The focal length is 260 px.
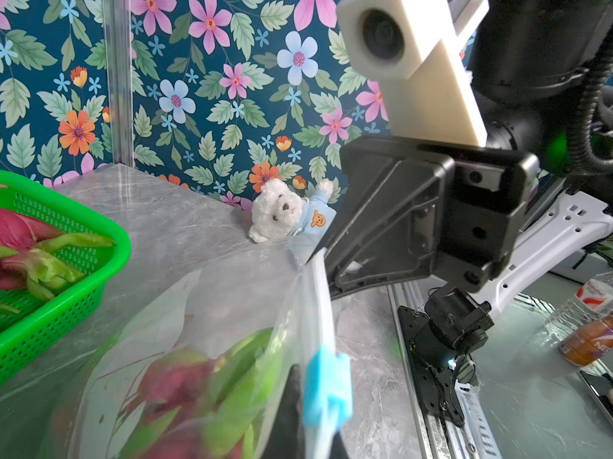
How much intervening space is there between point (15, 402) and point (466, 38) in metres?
0.471

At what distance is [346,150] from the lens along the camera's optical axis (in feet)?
0.514

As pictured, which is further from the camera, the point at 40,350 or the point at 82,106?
the point at 82,106

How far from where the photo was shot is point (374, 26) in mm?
96

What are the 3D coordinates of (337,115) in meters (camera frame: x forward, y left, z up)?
(0.600, -0.073, 0.250)

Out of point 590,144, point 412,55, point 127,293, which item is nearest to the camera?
point 412,55

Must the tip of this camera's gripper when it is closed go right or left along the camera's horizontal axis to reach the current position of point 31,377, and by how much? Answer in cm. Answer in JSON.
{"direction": "left", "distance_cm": 29.8}

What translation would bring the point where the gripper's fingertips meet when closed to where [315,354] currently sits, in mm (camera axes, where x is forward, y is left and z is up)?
(-16, -2, 15)

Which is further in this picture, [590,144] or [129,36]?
[129,36]

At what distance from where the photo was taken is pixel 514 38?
0.134 m

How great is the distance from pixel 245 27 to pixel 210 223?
0.393 meters

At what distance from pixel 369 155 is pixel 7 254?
38.4cm

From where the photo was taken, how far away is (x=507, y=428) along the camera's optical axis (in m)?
0.420

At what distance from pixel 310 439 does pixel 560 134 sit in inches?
8.87

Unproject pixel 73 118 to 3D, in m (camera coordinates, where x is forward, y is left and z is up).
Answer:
(0.527, 0.474, 0.212)

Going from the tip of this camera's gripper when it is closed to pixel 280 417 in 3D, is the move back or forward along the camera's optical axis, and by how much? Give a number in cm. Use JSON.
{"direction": "back", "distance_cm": 2.7}

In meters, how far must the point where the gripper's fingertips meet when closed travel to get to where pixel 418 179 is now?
0.090

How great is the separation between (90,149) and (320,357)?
0.741 m

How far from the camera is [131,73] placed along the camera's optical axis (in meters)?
0.597

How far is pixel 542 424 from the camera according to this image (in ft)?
1.471

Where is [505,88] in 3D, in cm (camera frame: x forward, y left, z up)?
(14.6, -11.4, 7.6)

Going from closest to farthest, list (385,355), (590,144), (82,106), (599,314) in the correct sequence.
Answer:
(590,144)
(385,355)
(82,106)
(599,314)

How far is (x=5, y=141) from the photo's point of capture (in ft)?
1.382

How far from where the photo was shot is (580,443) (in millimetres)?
442

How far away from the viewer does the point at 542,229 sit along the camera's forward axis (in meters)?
0.350

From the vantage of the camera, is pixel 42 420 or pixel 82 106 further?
pixel 82 106

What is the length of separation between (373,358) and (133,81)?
76.8 centimetres
